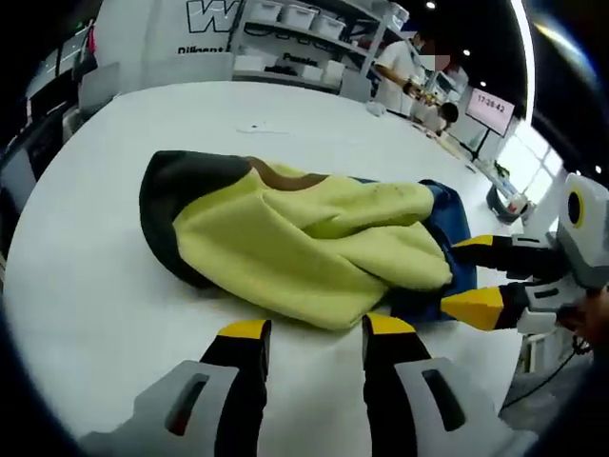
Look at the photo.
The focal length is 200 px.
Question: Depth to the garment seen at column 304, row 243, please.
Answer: 4.3 inches

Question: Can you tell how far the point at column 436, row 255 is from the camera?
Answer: 6.1 inches

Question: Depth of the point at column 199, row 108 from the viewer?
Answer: 13.9 inches

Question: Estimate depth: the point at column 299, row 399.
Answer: 3.6 inches

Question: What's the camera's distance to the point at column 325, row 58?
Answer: 81.6 inches

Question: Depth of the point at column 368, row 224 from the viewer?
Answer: 6.0 inches

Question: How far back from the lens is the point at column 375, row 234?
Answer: 5.8 inches

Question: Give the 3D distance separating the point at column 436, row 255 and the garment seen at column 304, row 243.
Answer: 5.0 inches

